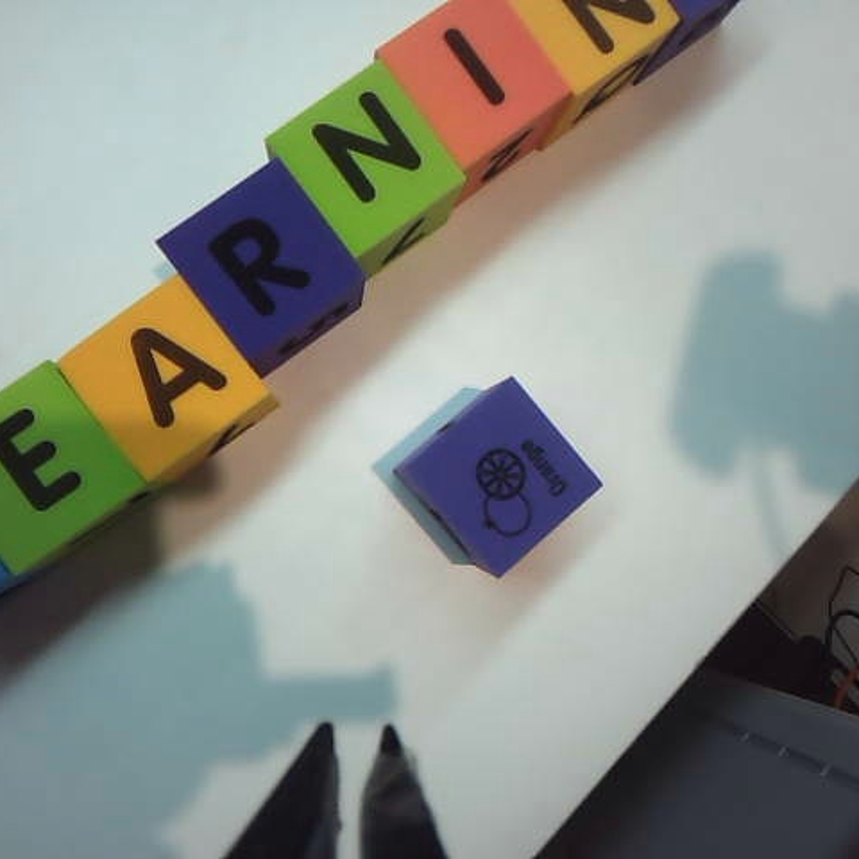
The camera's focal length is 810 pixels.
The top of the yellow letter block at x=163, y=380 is 5.2 centimeters above the tabletop.
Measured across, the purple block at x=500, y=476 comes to 5.2 centimeters.
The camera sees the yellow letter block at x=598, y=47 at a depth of 29.4 centimeters.
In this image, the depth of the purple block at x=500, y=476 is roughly 28.1 centimeters.
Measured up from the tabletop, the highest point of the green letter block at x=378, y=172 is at 5.2 centimeters.
